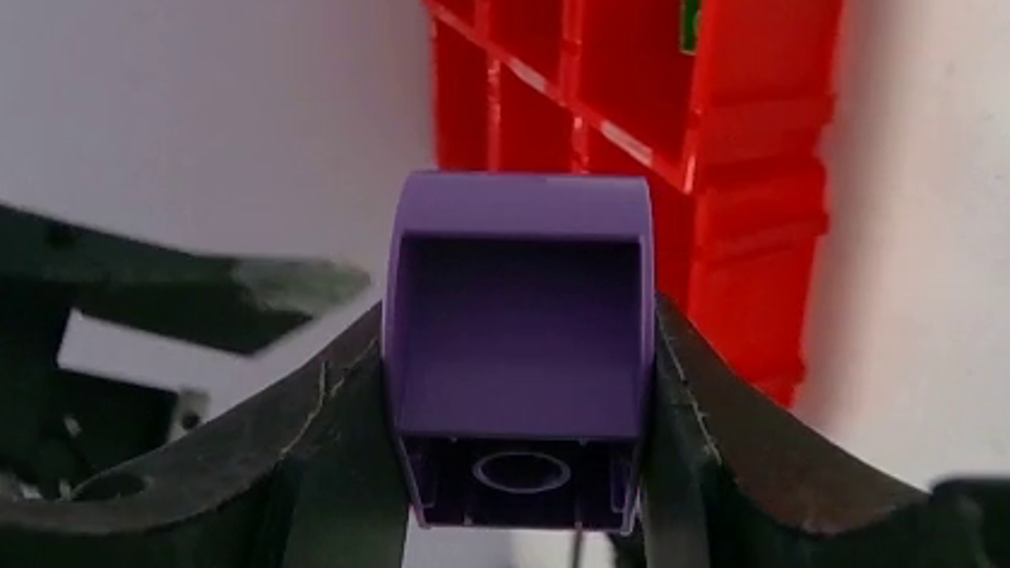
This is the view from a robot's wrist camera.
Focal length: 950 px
The physical width of the joined purple studded plastic block comes out to 1.3 inches.
The camera is separated from the joined purple studded plastic block by 4.8 inches.
